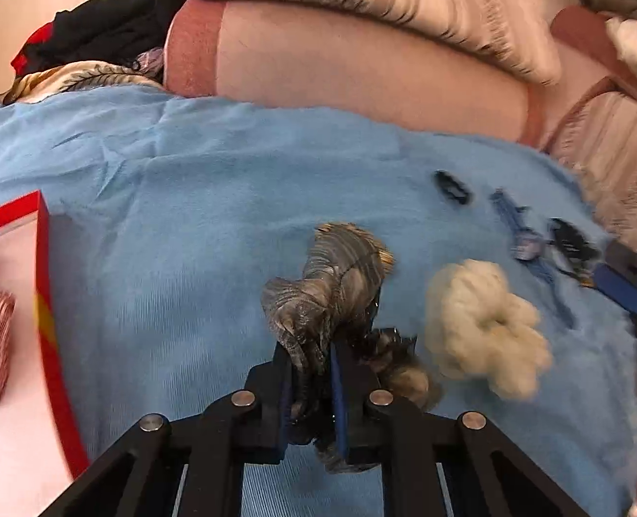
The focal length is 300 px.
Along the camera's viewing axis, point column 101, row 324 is 15.9 cm out.
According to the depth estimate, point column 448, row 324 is 19.9 cm from the camera.
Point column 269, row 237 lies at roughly 23.5 cm from the camera.
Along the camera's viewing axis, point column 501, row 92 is 46.9 cm out.
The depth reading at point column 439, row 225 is 29.4 cm.
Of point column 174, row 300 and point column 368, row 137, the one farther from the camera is point column 368, row 137.
